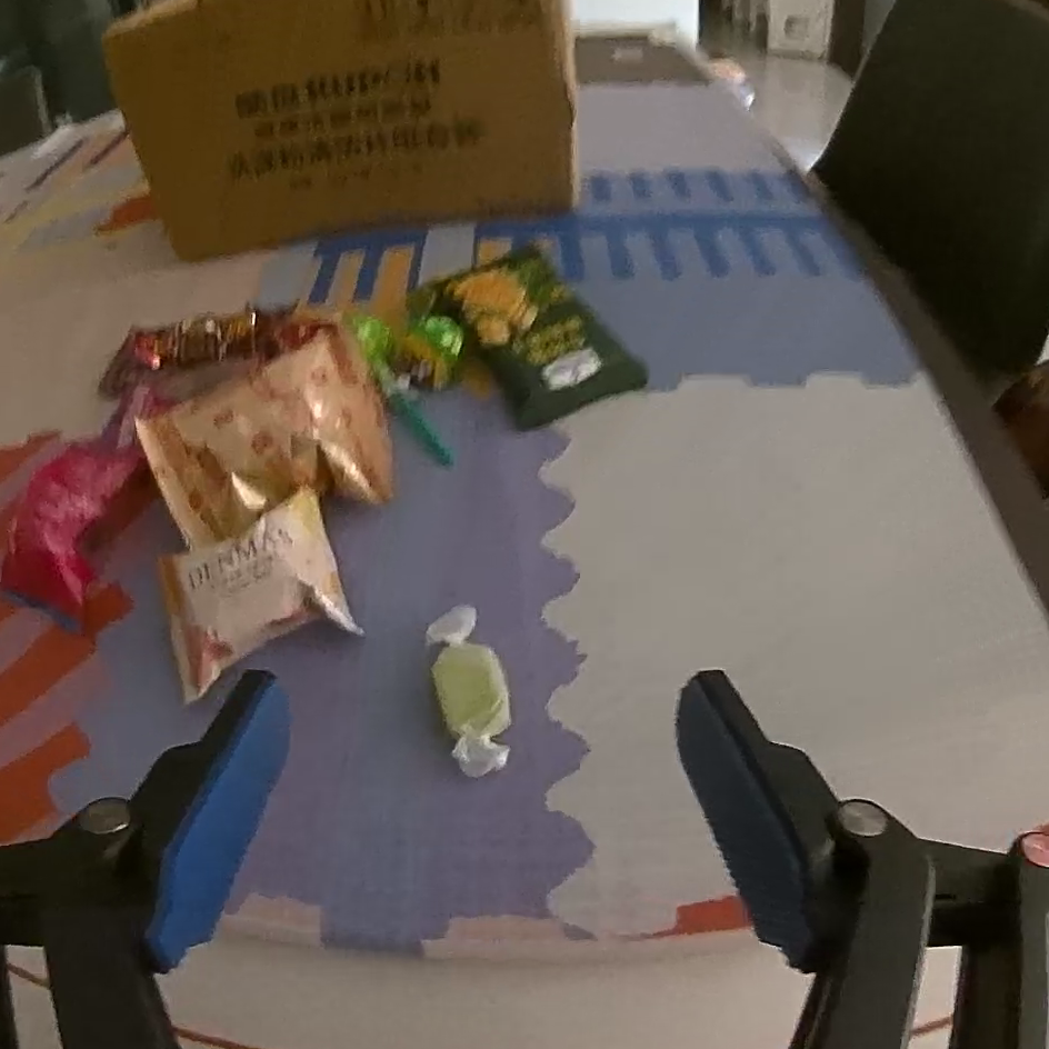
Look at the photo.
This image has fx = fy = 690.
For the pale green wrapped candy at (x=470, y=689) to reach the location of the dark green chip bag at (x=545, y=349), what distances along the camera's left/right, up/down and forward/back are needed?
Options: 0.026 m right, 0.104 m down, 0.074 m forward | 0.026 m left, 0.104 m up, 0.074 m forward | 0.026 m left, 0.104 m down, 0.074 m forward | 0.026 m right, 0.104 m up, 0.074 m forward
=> 0.026 m right, 0.104 m up, 0.074 m forward
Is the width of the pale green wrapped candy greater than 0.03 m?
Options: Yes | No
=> No
